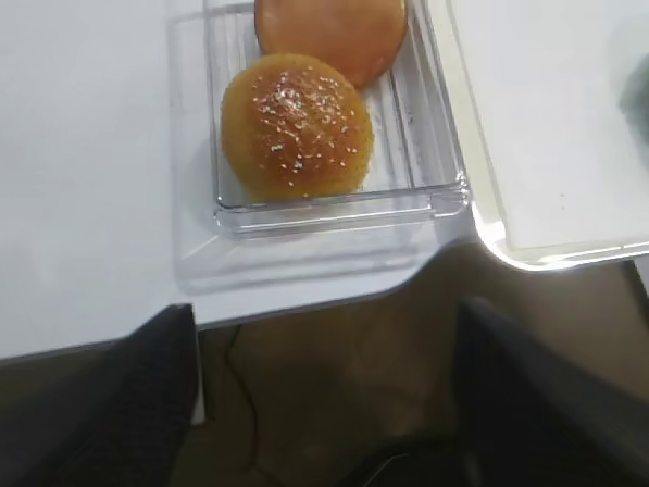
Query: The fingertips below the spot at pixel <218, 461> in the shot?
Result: No.
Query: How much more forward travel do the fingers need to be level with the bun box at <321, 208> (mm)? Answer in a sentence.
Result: Moving straight along its axis, the tool tip reaches the level of the bun box at <321, 208> after 164 mm.
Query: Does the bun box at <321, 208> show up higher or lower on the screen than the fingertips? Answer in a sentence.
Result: The bun box at <321, 208> is higher in the image.
